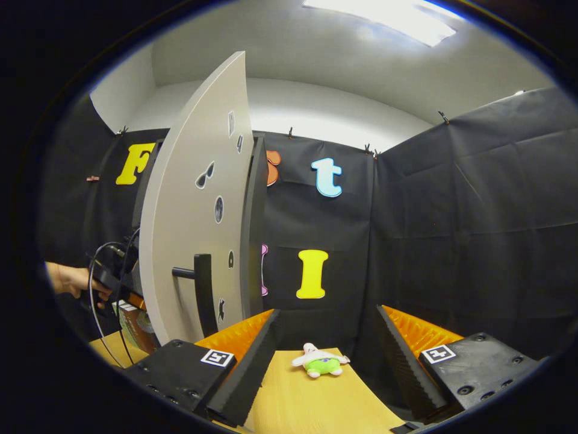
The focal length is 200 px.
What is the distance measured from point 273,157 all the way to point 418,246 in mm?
872

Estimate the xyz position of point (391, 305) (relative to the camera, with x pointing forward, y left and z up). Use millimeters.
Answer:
(722, -463, -481)

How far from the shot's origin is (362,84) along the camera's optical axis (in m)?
1.282

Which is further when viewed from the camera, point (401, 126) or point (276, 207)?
point (401, 126)

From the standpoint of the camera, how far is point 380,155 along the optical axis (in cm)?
105.1

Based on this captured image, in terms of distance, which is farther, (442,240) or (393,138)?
(393,138)

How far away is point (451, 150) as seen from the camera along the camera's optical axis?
0.516 m

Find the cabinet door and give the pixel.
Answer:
[192,229]

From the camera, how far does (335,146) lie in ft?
3.630

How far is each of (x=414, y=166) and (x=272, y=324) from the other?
3.076 ft

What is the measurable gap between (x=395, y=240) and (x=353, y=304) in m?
0.486

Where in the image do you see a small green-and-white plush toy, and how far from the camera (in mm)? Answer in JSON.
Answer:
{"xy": [320, 361], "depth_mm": 400}

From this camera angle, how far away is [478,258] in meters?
0.369

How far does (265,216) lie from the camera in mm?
948

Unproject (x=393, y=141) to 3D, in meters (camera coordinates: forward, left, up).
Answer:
(1.359, -0.862, 0.755)

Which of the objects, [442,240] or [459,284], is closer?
[459,284]

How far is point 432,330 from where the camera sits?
71 mm

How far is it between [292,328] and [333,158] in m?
1.125

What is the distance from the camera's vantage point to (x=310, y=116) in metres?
1.210
